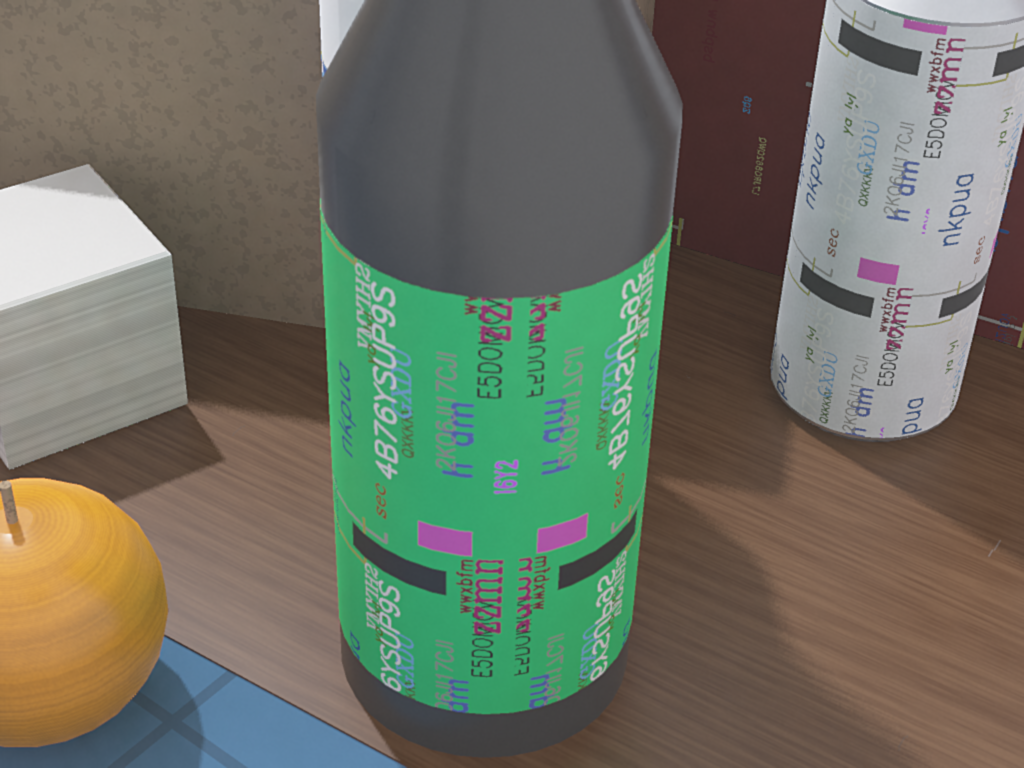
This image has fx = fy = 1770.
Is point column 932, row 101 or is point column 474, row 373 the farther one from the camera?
Point column 932, row 101.
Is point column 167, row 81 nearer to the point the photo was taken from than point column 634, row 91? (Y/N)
N.
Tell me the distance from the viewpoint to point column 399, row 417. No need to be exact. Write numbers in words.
Thirty-four centimetres.
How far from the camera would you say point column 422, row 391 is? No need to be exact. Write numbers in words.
Thirty-four centimetres.
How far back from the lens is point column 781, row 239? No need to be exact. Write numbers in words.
Fifty-four centimetres.
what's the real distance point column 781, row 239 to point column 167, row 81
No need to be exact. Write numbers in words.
Nineteen centimetres.
